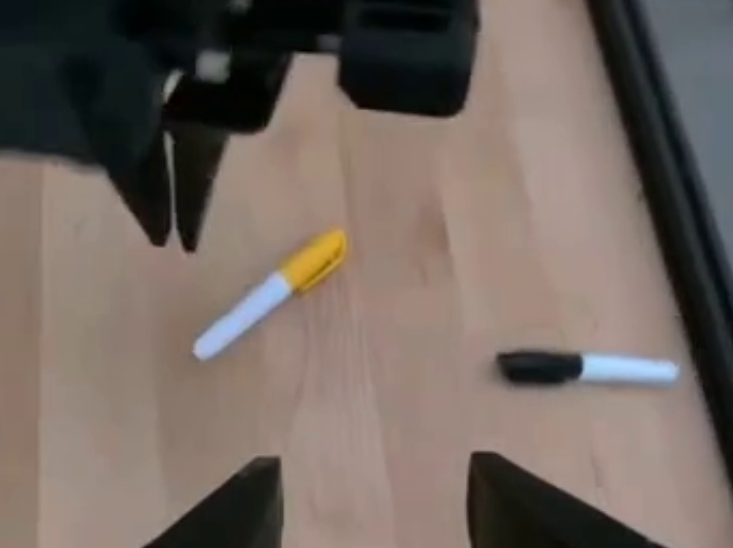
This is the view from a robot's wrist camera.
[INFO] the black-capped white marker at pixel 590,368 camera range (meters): 0.315
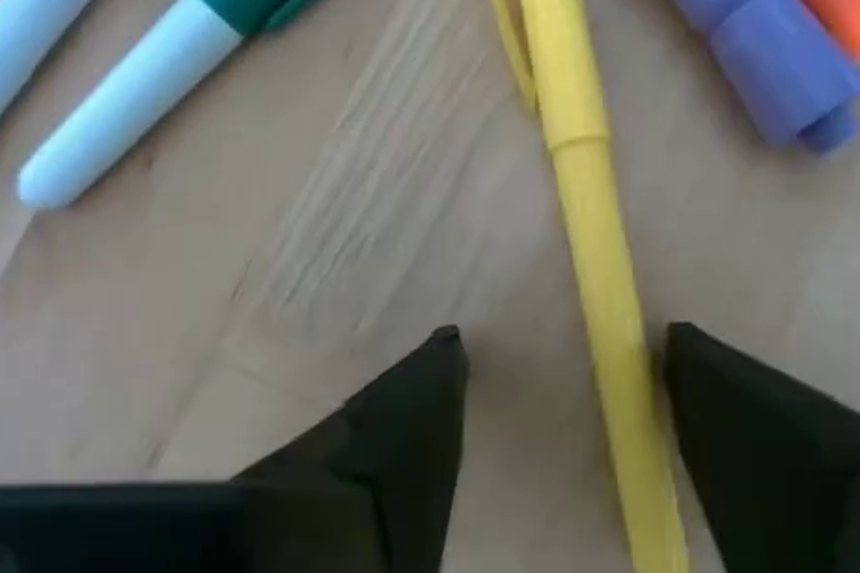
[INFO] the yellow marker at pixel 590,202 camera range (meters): 0.098
